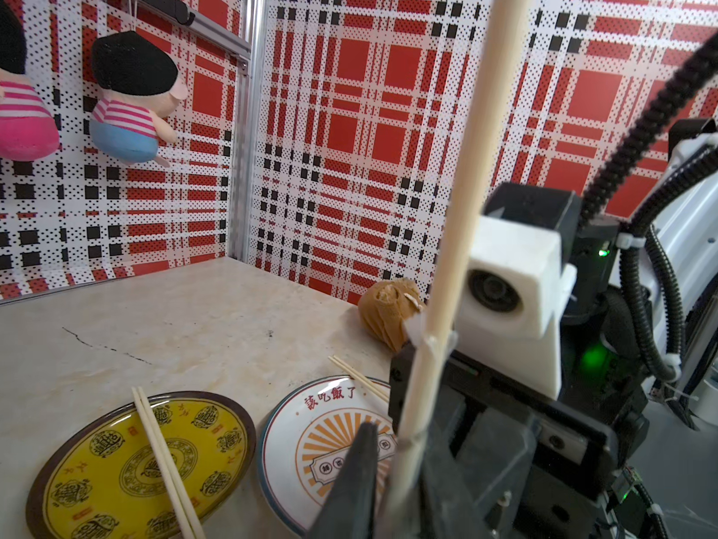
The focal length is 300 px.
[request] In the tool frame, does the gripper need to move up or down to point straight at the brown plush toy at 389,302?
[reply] Down
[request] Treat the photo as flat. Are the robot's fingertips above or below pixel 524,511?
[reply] Above
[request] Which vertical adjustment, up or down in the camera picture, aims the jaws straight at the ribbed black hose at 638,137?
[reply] Up
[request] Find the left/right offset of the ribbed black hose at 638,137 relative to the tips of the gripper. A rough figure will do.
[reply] 0.09 meters right
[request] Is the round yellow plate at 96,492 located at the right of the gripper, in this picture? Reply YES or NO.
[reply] NO
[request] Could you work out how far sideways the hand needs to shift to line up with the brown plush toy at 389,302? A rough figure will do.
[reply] 0.01 meters left
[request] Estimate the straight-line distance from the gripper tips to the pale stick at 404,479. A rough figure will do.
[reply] 0.03 meters
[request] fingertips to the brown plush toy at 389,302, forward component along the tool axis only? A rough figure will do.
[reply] 0.33 meters
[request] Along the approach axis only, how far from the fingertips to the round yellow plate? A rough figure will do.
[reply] 0.08 meters
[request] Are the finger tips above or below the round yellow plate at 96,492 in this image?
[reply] Above
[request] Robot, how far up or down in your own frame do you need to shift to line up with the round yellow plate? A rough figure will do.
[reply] 0.17 meters down
